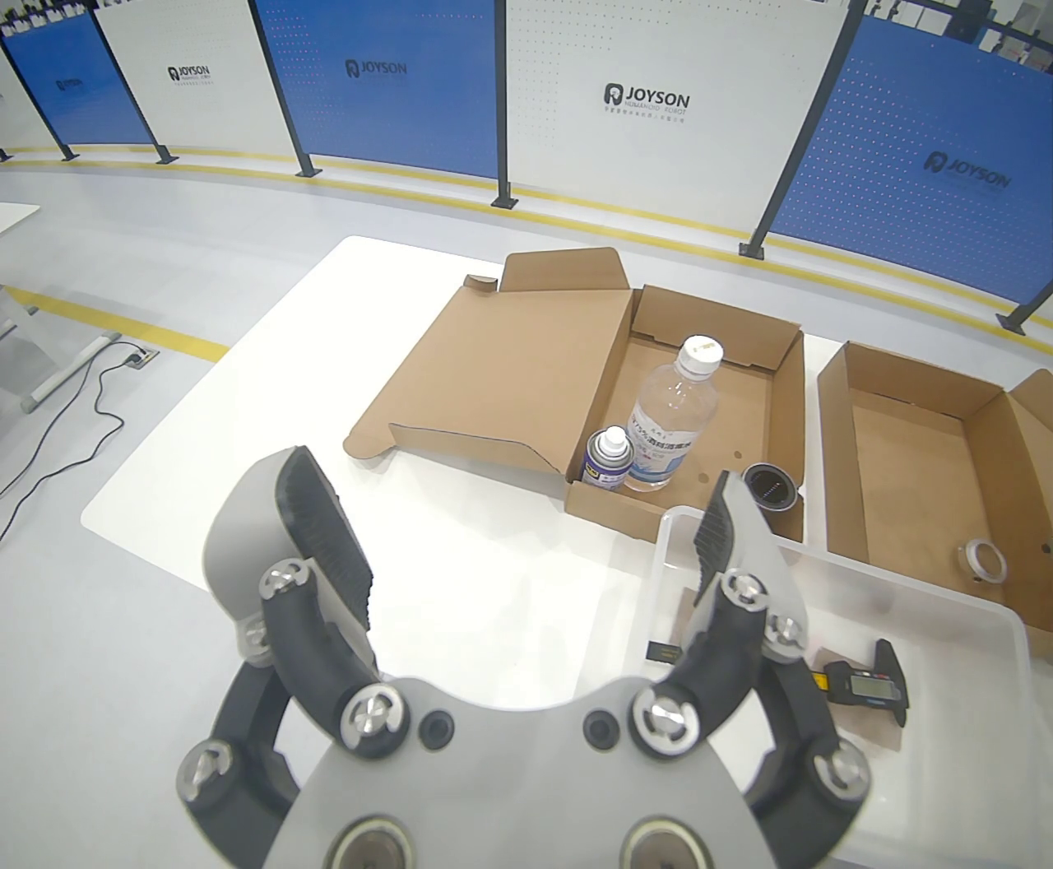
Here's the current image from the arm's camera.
Input: To grasp the small spray can, what opening width is needed? Answer in centimetres.
Output: approximately 4.1 cm
Input: i need the depth for the digital caliper
Answer in centimetres.
Output: approximately 31.4 cm
Input: How distant is the small spray can at (608, 462) from the digital caliper at (865, 685)? Answer in centimetres.
Output: approximately 29.3 cm
